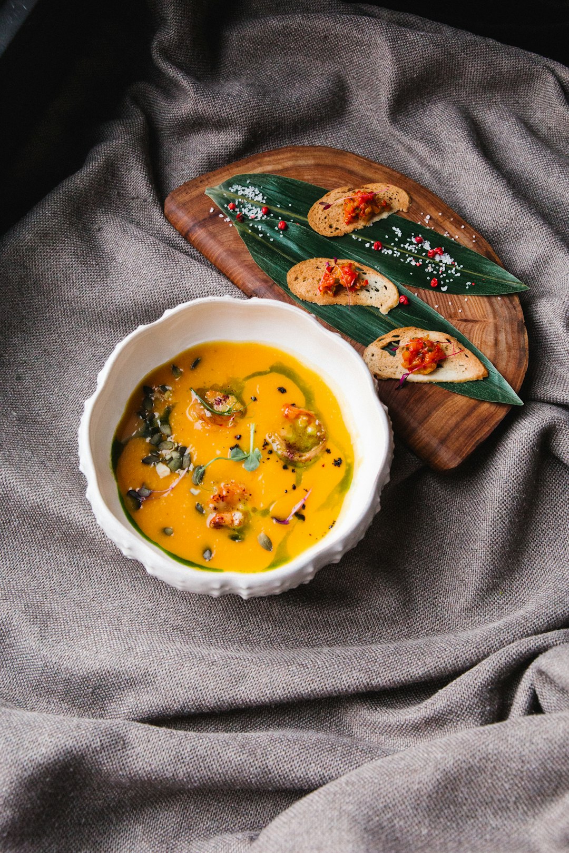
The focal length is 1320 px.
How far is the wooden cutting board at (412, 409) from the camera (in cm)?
93.9
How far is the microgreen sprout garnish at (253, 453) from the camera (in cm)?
86.9
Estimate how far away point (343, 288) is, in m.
0.934
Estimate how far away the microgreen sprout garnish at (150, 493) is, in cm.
86.5
